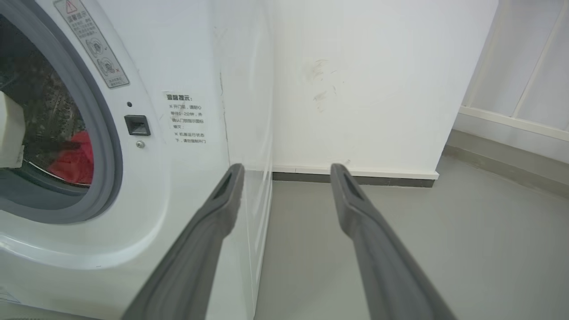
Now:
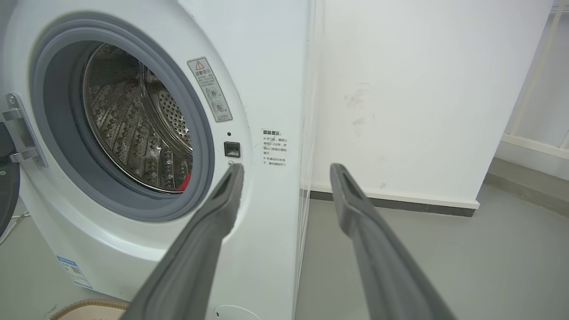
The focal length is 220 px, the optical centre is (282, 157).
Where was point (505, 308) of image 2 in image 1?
[465, 275]
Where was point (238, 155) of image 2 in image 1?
[147, 133]
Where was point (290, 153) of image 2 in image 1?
[209, 125]
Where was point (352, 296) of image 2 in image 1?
[317, 278]
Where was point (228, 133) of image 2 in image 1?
[128, 103]
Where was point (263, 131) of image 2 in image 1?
[167, 96]
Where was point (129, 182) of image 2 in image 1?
[39, 176]
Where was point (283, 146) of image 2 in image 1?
[198, 116]
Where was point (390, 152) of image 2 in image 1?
[352, 127]
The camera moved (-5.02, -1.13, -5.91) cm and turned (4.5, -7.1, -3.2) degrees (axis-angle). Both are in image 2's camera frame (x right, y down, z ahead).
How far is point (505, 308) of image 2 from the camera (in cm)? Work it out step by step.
Match in image 1: (465, 275)
Lens distortion: too large to triangulate
Depth: about 54.4 cm
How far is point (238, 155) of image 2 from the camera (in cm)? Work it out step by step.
Match in image 1: (147, 133)
Lens distortion: small
Corrected for the turn = (147, 133) rotated by (-4.5, 7.1, 3.2) degrees = (184, 145)
Parallax in x = 184 - 238 = -54 px
Pixels from centre = 184 - 282 = -98 px
Depth = (focal length * move right - pixels from centre * move ahead) / parallax = (220 * (-5.02) - (-98) * (-5.91)) / (-54) = (-1104.4 - 579.18) / (-54) = -1683.58 / (-54) = 31.2 cm
